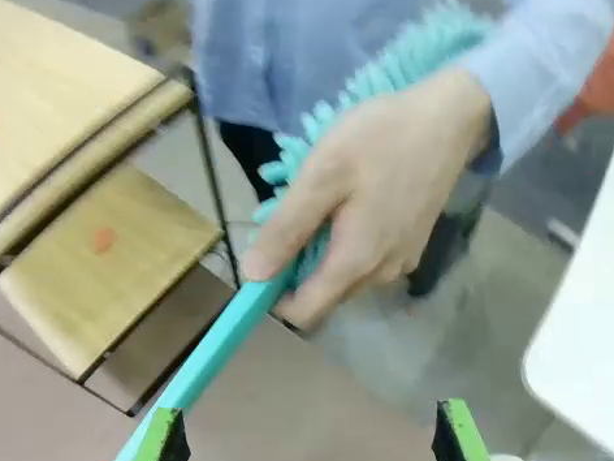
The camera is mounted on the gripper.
Q: What's the distance from my viewpoint to the spot at (423, 327)? (in centimeters) Answer in JSON.
A: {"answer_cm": 149.2}
Q: What's the distance from my viewpoint to the spot at (553, 198)? (in centimeters) Answer in JSON.
A: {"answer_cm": 181.0}
Q: What's the distance from my viewpoint to the spot at (135, 253)? (in centimeters) Answer in JSON.
A: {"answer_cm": 43.9}
Q: What's the distance from my viewpoint to the spot at (44, 375)? (in centimeters) Answer in JSON.
A: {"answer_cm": 52.1}
Q: What's the distance from my viewpoint to the spot at (108, 330)? (in centimeters) Answer in JSON.
A: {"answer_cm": 39.4}
Q: What's the distance from my viewpoint to the spot at (124, 279)? (in centimeters) Answer in JSON.
A: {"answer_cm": 42.4}
Q: Range to the spot at (511, 287)? (in centimeters) Answer in JSON.
A: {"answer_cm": 157.7}
